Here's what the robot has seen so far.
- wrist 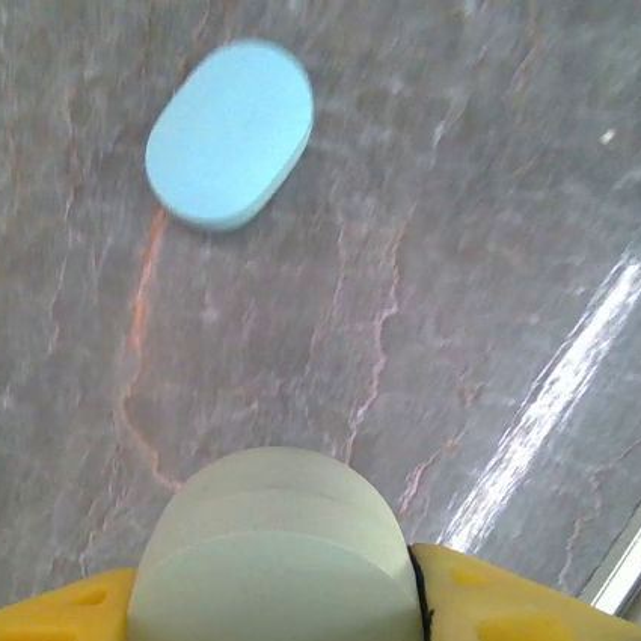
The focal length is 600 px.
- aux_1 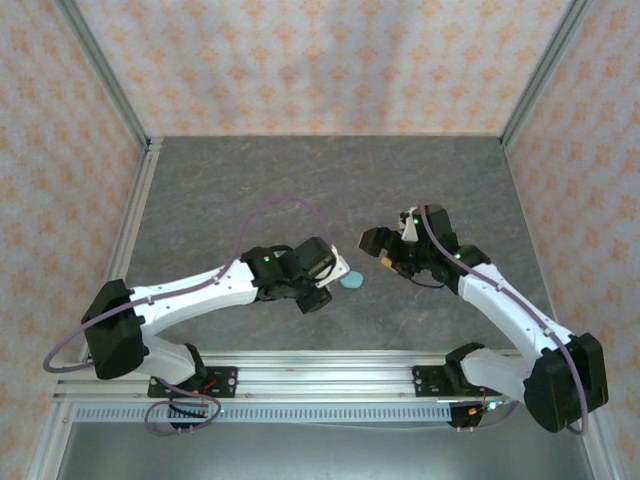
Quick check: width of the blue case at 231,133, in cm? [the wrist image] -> 4.2 centimetres
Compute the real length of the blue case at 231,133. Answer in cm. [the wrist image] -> 6.0 centimetres
